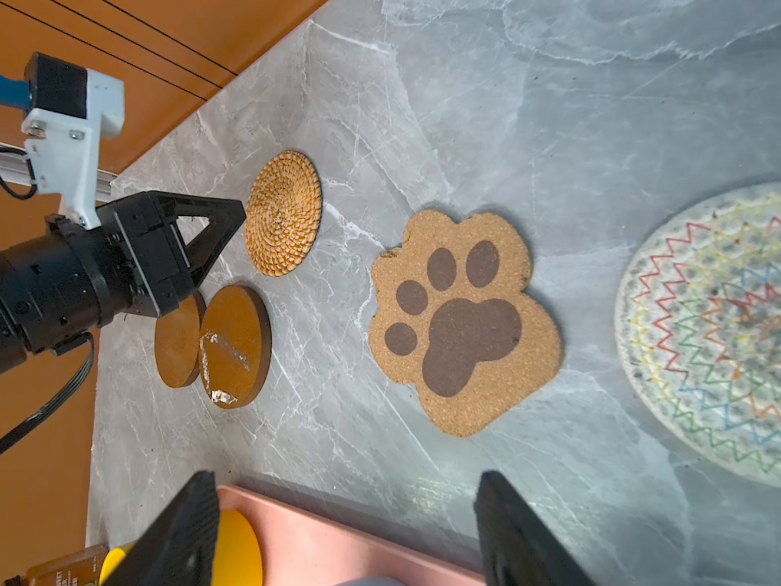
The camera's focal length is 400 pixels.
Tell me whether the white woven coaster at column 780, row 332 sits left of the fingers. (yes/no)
No
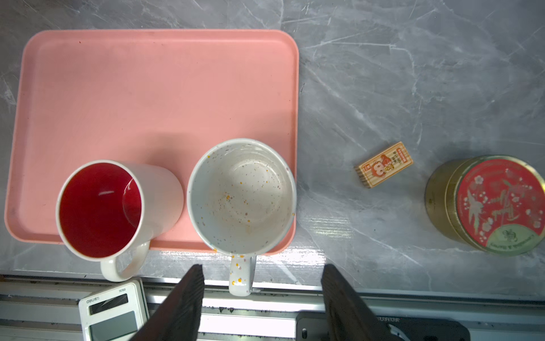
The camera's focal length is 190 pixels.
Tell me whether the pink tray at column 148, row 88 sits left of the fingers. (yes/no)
Yes
